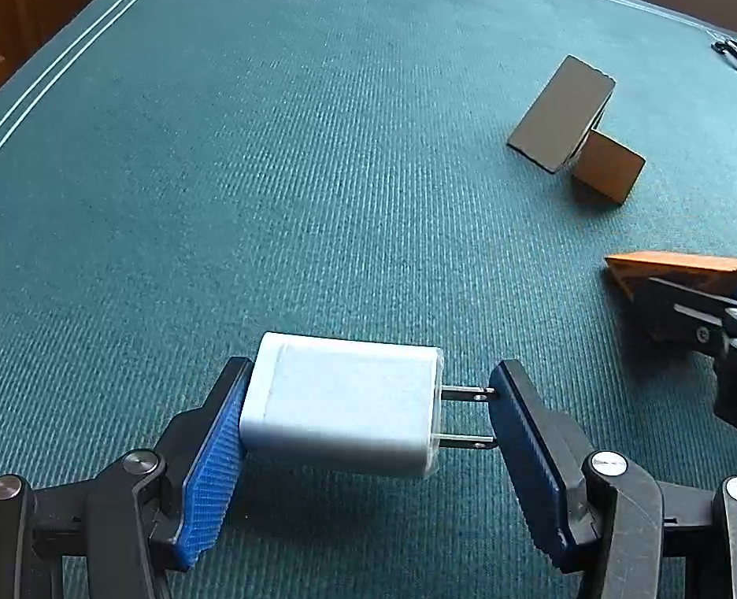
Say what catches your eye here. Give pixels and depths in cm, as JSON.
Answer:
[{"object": "white charger", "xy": [344, 404], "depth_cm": 10.2}, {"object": "green table", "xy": [214, 149], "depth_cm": 19.9}]

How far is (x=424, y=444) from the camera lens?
0.322ft

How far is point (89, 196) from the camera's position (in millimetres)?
176

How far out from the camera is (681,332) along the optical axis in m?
0.13

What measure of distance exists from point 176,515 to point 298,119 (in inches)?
7.44

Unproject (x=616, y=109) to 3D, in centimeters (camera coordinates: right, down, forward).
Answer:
(15.4, -11.4, 25.4)

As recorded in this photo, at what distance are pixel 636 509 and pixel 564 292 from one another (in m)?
0.11

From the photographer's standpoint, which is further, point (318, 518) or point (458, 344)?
point (458, 344)

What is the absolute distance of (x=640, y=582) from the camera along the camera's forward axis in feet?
0.17

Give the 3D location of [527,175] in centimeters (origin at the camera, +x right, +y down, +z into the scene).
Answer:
(7.3, -5.5, 20.6)

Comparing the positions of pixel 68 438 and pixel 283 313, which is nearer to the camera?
pixel 68 438

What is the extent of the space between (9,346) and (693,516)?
19.4cm

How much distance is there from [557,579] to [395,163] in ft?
0.56

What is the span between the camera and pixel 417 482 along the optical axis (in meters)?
0.13

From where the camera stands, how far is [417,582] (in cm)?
11.0

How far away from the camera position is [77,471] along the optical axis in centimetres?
11.5

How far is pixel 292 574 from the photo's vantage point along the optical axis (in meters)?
0.11

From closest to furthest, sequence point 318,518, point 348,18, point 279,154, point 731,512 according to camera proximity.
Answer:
point 731,512
point 318,518
point 279,154
point 348,18
